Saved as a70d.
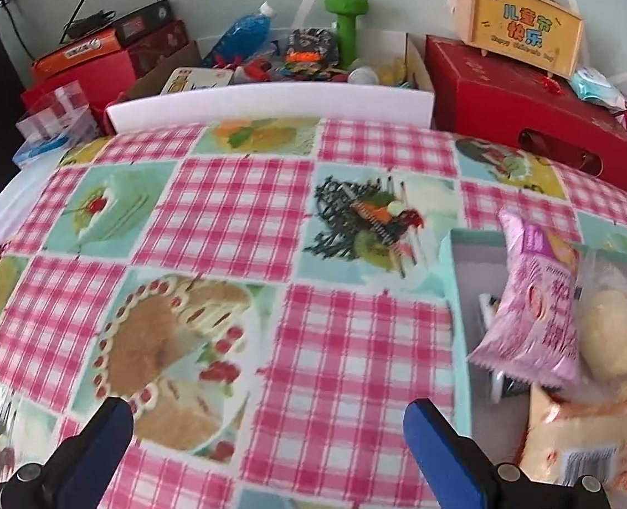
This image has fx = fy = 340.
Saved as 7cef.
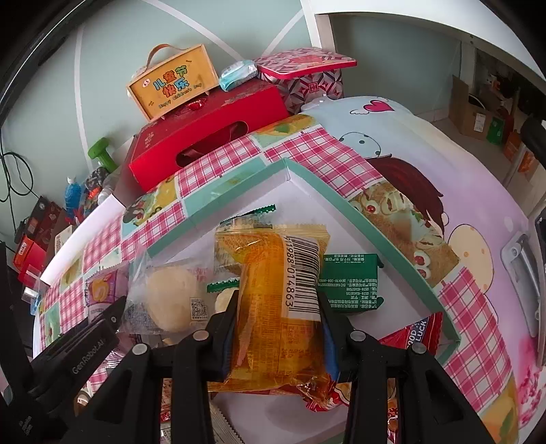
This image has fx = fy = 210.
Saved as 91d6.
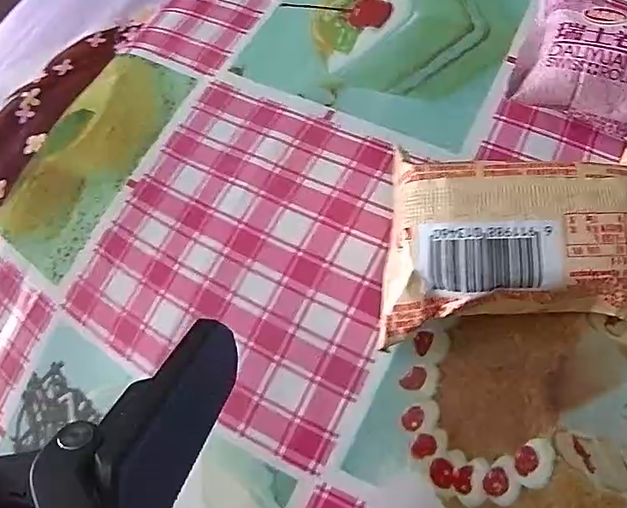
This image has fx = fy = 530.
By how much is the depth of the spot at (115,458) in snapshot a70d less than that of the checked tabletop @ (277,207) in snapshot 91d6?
12.5 cm

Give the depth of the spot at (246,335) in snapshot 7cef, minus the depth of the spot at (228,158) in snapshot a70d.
-21.3 cm

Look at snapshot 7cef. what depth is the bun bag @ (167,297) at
approx. 14.9 cm

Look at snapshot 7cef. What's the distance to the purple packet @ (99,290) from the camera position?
approx. 14.6 cm

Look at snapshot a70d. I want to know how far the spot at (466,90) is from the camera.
approx. 35.3 cm

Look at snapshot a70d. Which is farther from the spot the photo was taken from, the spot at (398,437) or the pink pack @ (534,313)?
the spot at (398,437)

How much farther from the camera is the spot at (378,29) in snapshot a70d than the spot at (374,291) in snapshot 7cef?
39.6 cm

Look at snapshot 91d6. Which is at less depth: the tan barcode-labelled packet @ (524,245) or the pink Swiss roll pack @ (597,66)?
the tan barcode-labelled packet

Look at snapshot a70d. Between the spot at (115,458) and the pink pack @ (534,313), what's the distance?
approx. 17.5 cm

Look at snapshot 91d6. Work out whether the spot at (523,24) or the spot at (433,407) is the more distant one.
the spot at (523,24)

